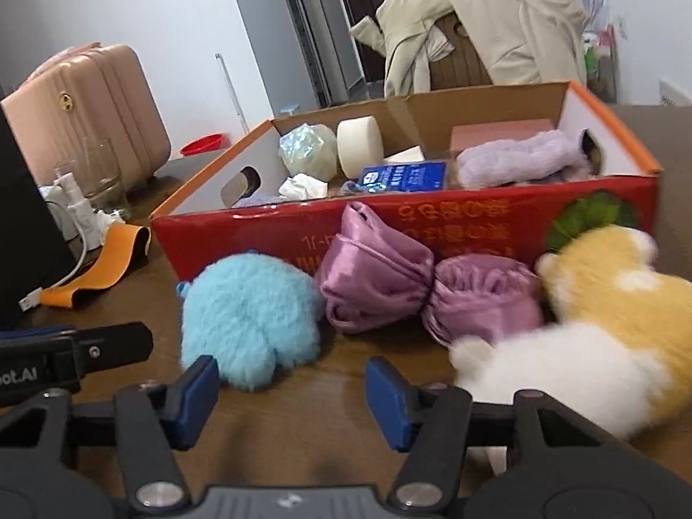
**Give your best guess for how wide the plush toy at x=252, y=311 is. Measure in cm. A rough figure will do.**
8

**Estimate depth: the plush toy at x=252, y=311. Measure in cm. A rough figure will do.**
24

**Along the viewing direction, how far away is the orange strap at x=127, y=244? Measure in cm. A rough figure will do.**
41

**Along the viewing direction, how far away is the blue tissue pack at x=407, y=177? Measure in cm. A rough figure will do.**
34

